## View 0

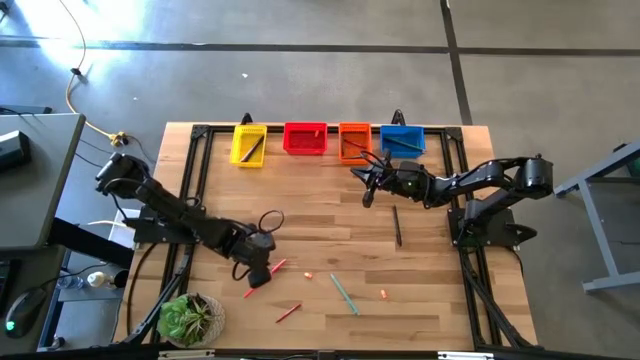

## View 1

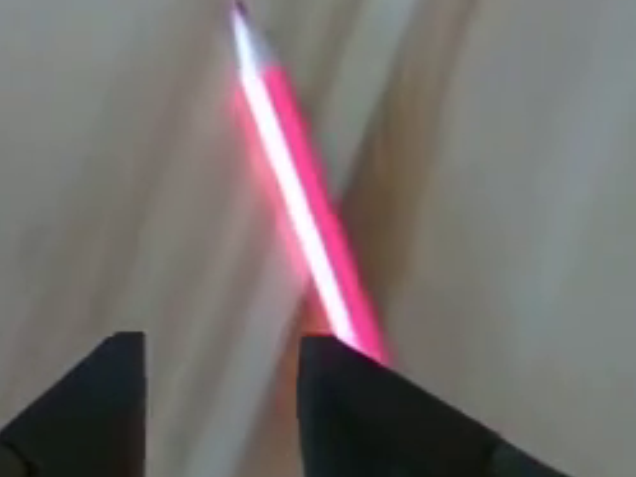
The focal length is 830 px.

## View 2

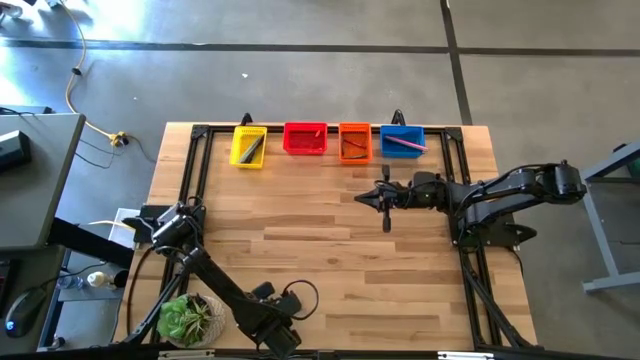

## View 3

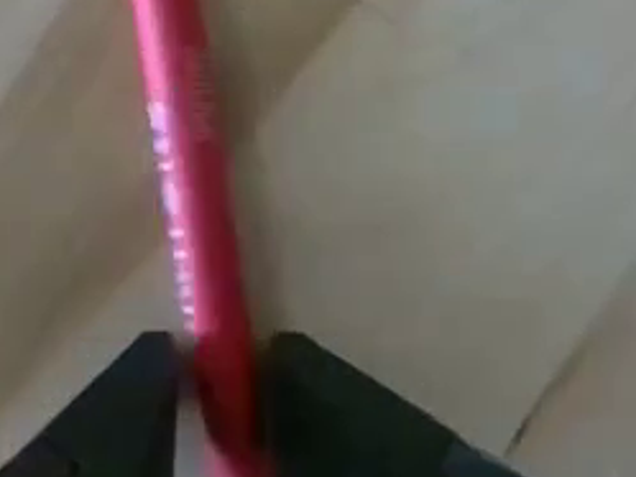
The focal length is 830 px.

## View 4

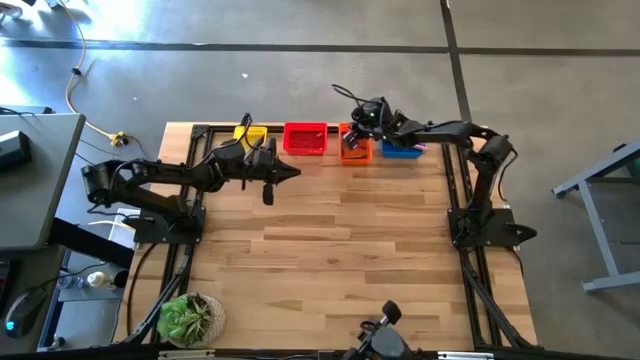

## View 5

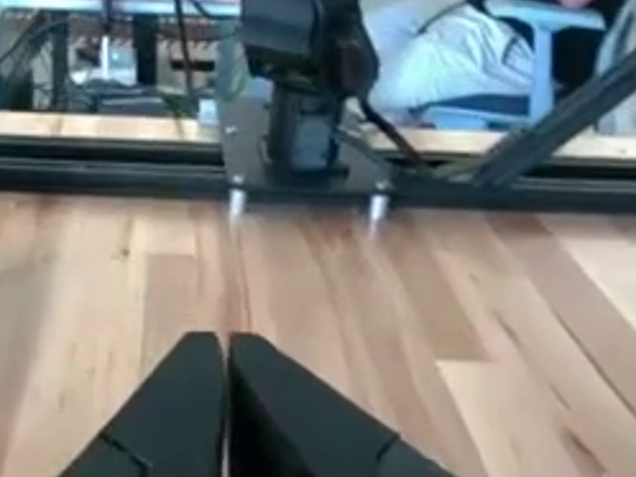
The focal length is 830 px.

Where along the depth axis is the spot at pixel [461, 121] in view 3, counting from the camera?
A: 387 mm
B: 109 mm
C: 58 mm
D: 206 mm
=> B: 109 mm
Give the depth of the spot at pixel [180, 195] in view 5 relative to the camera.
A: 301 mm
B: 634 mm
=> B: 634 mm
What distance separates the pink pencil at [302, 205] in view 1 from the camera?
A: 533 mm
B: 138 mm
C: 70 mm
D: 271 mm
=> B: 138 mm
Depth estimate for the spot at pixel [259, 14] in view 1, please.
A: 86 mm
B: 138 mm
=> B: 138 mm
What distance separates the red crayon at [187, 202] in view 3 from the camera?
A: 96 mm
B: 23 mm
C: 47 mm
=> A: 96 mm
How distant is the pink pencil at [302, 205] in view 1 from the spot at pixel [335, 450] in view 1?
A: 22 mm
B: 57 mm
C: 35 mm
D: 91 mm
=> B: 57 mm
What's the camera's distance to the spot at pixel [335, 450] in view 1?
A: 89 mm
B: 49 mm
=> A: 89 mm
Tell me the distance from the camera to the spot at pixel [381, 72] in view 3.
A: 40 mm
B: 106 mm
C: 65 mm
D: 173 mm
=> B: 106 mm
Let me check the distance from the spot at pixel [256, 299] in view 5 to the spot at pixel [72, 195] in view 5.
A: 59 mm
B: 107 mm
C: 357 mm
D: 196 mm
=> D: 196 mm
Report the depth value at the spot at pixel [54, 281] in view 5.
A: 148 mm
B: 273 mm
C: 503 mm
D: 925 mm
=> C: 503 mm
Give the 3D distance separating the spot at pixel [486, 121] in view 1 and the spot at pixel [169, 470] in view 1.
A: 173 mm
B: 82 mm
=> B: 82 mm
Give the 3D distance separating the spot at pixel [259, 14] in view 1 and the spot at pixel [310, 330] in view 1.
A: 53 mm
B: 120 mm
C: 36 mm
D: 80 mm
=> A: 53 mm
